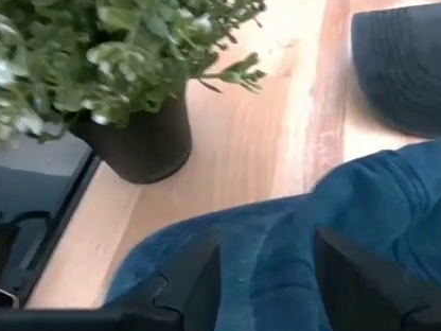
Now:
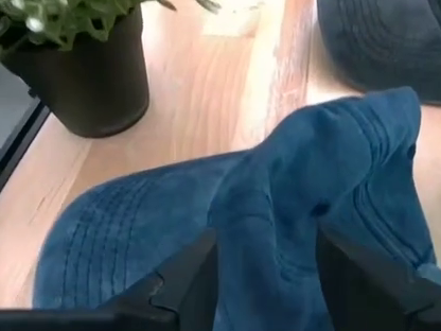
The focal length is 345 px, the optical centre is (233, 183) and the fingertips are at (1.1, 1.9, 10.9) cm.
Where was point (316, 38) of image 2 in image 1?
[352, 77]
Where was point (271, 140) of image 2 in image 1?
[312, 201]
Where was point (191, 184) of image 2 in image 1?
[236, 238]
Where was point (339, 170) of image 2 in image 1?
[378, 227]
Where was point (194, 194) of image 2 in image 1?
[240, 250]
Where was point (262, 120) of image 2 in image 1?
[300, 163]
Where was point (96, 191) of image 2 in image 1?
[149, 243]
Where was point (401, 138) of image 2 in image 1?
[440, 192]
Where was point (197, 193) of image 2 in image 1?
[243, 249]
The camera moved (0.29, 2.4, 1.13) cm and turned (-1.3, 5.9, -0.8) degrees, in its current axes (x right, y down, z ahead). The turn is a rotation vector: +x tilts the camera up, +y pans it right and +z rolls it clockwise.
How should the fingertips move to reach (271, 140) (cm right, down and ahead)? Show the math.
Same point in image 1: (312, 201)
Lens distortion: small
With the camera's turn undone = (312, 201) rotated by (1.3, -5.9, 0.8) degrees = (275, 194)
Shift in y = 194 - 140 = 54 px
Pixels from centre = 194 - 183 = 11 px
Depth = (focal length * move down - pixels from centre * move ahead) / shift = (345 * 2.4 - 11 * 1.13) / 54 = (828 - 12.43) / 54 = 815.57 / 54 = 15.1 cm
Right of the camera = (x - centre x) * depth / focal length = (271 - 233) * 15.1 / 345 = 1.7 cm
Down from the camera = (y - centre y) * depth / focal length = (140 - 183) * 15.1 / 345 = -1.9 cm
Offset = (right, down, depth) - fingertips = (1.7, -1.9, 15.1) - (1.1, 1.9, 10.9) = (0.6, -3.8, 4.2) cm
Between the fingers? no
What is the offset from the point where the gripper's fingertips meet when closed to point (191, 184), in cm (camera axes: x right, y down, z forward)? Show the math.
Same point in image 1: (236, 238)
Lens distortion: small
With the camera's turn undone = (236, 238) rotated by (1.3, -5.9, 0.8) degrees = (200, 230)
Shift in y = 230 - 184 = 46 px
Pixels from centre = 230 - 183 = 47 px
Depth = (focal length * move down - pixels from centre * move ahead) / shift = (345 * 2.4 - 47 * 1.13) / 46 = (828 - 53.11) / 46 = 774.89 / 46 = 16.8 cm
Right of the camera = (x - centre x) * depth / focal length = (191 - 233) * 16.8 / 345 = -2.0 cm
Down from the camera = (y - centre y) * depth / focal length = (184 - 183) * 16.8 / 345 = 0.0 cm
Offset = (right, down, depth) - fingertips = (-2.0, 0.0, 16.8) - (1.1, 1.9, 10.9) = (-3.1, -1.9, 5.9) cm
Between the fingers? no
